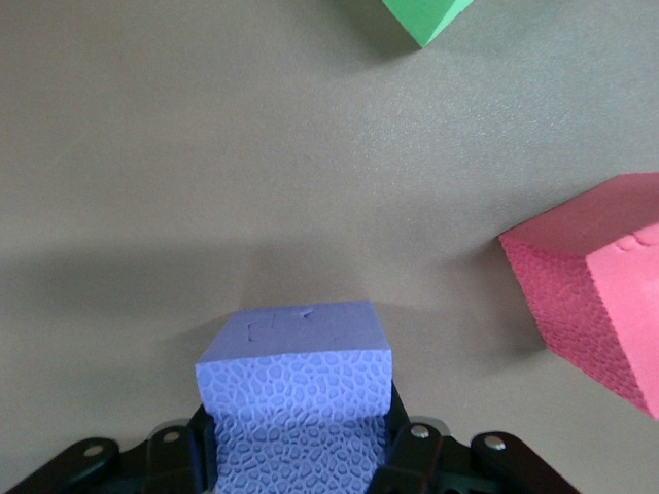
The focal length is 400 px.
The camera depth at the point at <205, 436> is 4.7 inches.
From the viewpoint of this photo, the point at <81, 224> is 6.8 inches away.
The point at <271, 272> sits 7.0 inches from the camera.
Measured from the camera, the farther of the point at <83, 244> and the point at <323, 346> is the point at <83, 244>.
The vector from the point at <559, 145> to the point at <473, 136> has a length of 1.5 inches.
The photo places the point at <559, 145> at a depth of 6.8 inches.
From where the picture was taken, the point at <473, 136> is about 6.7 inches away.
